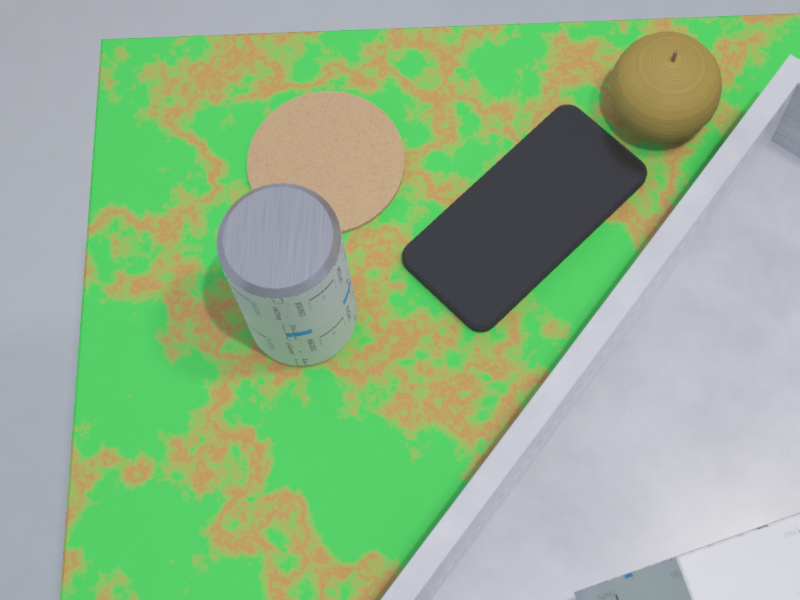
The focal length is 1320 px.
How distant is the coaster at (331, 154) from the can at (289, 272)?
a) 1503 mm b) 357 mm c) 174 mm d) 733 mm
c
how far between point (398, 422) and the phone at (523, 217)
a) 393 mm b) 149 mm c) 242 mm d) 637 mm
b
How far does the camera sit from point (607, 513)?
a) 2055 mm b) 1242 mm c) 750 mm
c
Depth to the phone at (523, 217), please.
a) 6076 mm b) 1588 mm c) 812 mm d) 3106 mm
c
What's the depth to point (791, 200)?
a) 1240 mm b) 534 mm c) 350 mm d) 814 mm
d
How far back from the lens is the can at (289, 272)?
a) 325 mm b) 682 mm
b
Depth estimate for point (304, 10), please.
a) 3327 mm b) 1981 mm c) 1179 mm
b
How distant is point (797, 495) from point (765, 422)?
a) 91 mm b) 22 mm c) 11 mm d) 45 mm
d
